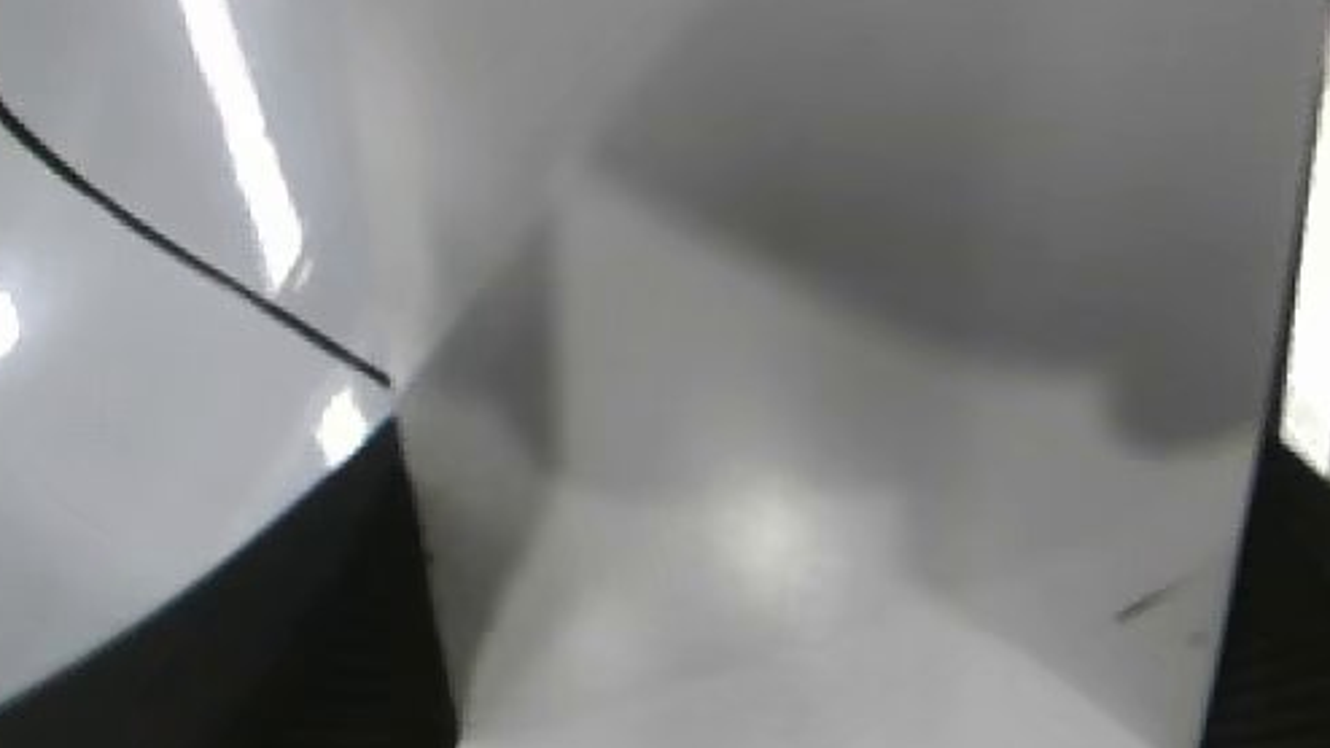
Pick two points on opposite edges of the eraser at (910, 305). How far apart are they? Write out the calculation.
True span ~ 5.5 cm
Edge pixels: (464, 305), (1280, 305)
Span in the image = 1280 - 464 = 816 px
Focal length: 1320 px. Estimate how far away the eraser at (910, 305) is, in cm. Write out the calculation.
Depth = focal length * true span / span in the image = 1320 * 5.5 / 816 = 8.9 cm
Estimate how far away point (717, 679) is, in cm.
10.4
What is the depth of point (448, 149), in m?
0.09
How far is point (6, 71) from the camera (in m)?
0.13
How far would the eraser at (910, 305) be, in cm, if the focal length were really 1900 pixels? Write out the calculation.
Depth = focal length * true span / span in the image = 1900 * 5.5 / 816 = 12.8 cm
